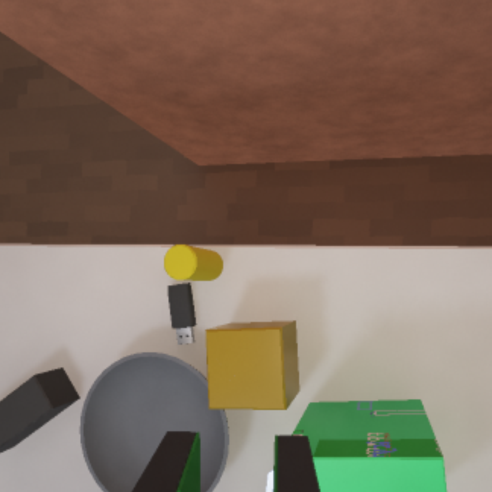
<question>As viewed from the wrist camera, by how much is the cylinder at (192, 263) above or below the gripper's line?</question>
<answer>1.1 inches up</answer>
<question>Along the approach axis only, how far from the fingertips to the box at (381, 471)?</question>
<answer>2.6 inches</answer>
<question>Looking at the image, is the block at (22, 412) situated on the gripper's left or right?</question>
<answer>left</answer>
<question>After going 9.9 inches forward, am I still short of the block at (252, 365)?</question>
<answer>no</answer>
